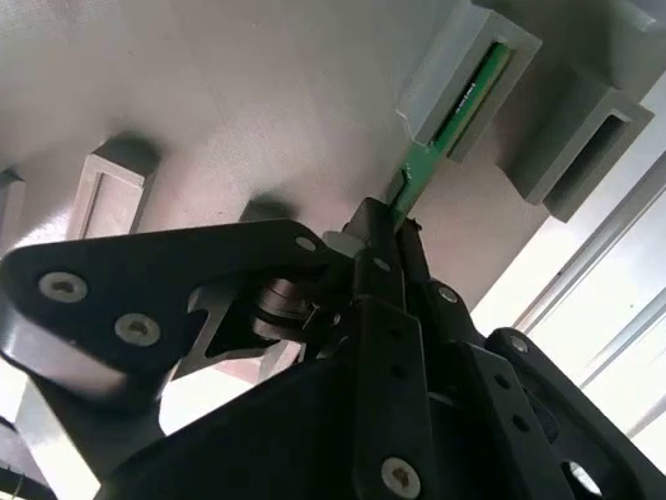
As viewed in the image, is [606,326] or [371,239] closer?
[371,239]

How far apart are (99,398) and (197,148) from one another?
0.10 metres

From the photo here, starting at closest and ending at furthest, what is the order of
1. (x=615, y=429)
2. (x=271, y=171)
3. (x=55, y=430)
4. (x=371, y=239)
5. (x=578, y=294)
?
1. (x=55, y=430)
2. (x=615, y=429)
3. (x=371, y=239)
4. (x=271, y=171)
5. (x=578, y=294)

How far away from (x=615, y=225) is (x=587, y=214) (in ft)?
0.04

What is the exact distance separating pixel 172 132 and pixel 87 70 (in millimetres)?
28

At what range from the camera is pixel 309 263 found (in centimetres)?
11.5

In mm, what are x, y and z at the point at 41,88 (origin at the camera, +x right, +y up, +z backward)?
(-86, 48, -150)

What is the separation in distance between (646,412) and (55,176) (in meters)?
0.25

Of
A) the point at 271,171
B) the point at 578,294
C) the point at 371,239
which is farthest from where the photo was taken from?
the point at 578,294

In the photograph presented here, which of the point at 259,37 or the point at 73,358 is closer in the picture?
the point at 73,358

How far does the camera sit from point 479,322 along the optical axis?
19.3 cm

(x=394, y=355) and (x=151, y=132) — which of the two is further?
(x=151, y=132)

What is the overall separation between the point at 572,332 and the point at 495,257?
5.4 centimetres

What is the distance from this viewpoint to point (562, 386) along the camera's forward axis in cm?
11.1

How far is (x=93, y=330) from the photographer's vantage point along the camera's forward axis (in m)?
0.07

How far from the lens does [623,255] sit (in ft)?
0.58

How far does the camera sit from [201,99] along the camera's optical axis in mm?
150

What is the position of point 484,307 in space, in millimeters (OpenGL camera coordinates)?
(58, -22, -189)

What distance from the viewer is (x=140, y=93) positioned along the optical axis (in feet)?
0.49

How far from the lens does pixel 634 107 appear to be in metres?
0.12

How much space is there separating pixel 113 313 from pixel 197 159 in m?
0.09

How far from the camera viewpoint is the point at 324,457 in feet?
0.23

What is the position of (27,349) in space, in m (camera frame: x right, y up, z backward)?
(-0.043, -0.014, -0.071)
